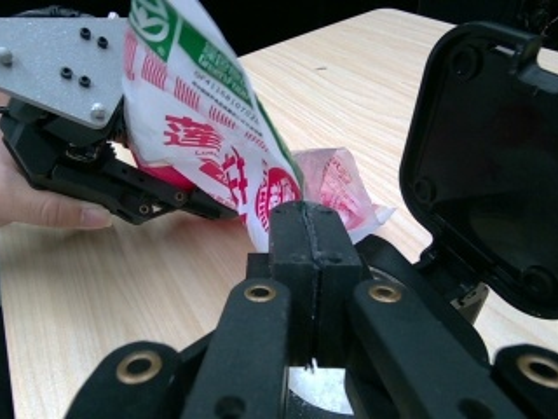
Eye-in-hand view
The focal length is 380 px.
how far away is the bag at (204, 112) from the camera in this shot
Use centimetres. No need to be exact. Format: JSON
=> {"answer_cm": 14}
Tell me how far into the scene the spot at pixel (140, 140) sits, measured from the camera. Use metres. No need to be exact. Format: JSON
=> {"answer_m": 0.17}
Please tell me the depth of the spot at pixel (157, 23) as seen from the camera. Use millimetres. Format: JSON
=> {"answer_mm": 126}
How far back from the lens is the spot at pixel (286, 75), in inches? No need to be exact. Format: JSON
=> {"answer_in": 18}
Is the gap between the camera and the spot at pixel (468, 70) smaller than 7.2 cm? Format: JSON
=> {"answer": false}
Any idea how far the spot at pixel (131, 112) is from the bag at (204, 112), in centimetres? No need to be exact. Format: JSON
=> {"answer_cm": 4}
